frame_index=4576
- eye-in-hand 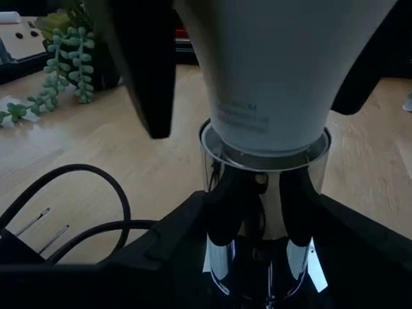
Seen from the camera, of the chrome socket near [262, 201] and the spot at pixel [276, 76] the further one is the chrome socket near [262, 201].
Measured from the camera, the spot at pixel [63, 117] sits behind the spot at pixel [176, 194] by 11.1 cm.
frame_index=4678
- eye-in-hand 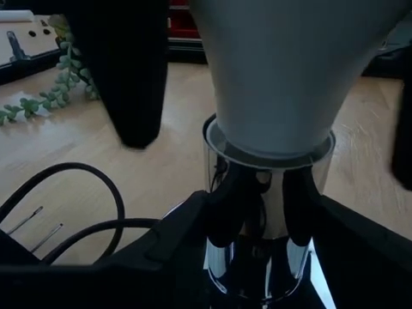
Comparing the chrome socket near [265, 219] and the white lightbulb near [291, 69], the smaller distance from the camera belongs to the white lightbulb.
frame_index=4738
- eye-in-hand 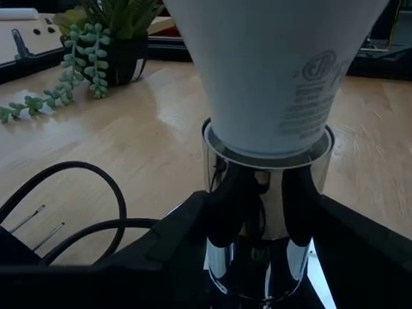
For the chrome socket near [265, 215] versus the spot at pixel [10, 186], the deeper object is the spot at pixel [10, 186].
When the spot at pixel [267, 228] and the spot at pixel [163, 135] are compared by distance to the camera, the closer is the spot at pixel [267, 228].
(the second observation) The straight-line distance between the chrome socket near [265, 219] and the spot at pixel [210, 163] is 2.4 cm.
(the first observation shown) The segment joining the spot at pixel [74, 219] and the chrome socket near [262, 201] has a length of 12.9 cm.
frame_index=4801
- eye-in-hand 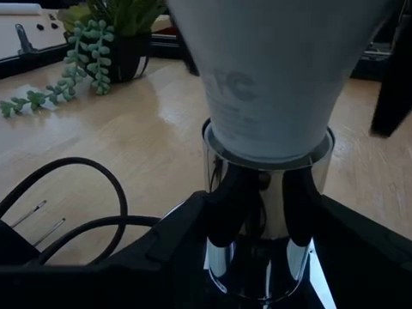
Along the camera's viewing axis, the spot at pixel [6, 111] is 28.0 cm out.
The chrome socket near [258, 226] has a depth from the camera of 8.7 cm.
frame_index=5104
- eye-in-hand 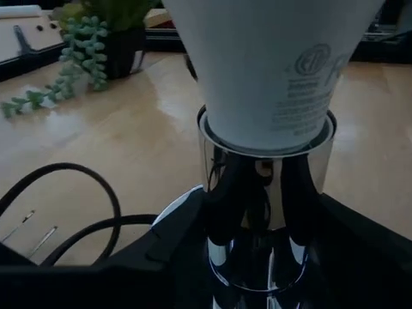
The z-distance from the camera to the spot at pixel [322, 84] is 6.5 cm.
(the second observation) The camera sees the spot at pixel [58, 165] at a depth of 21.1 cm.
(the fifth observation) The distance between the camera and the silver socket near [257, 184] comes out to 7.8 cm.
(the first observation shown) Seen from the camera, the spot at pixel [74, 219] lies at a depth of 16.9 cm.
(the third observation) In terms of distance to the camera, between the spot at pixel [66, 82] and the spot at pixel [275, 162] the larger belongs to the spot at pixel [66, 82].
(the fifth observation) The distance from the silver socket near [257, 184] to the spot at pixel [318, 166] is 1.9 cm.
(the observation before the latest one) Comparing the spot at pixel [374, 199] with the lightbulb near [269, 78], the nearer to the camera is the lightbulb near [269, 78].
